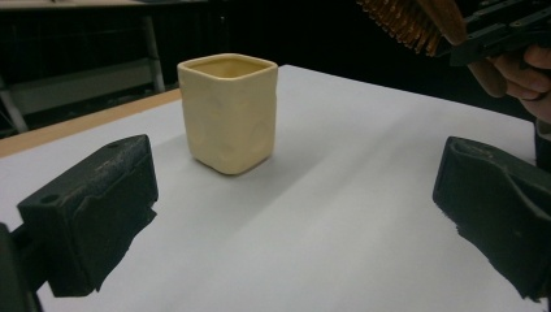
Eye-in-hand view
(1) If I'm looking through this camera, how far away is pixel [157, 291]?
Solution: roughly 192 mm
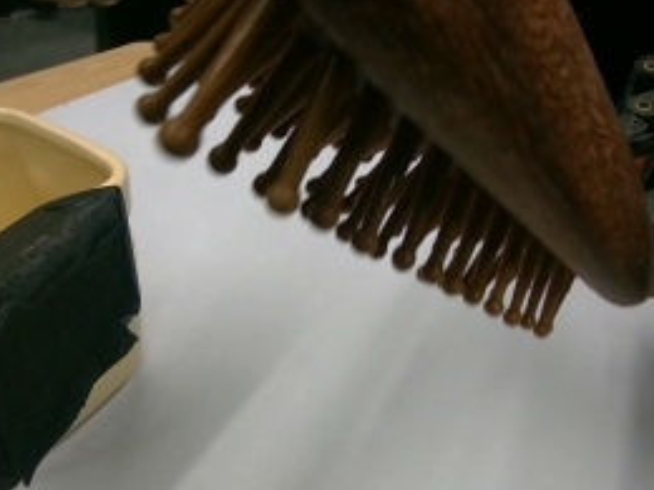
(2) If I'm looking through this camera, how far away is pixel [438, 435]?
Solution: roughly 259 mm
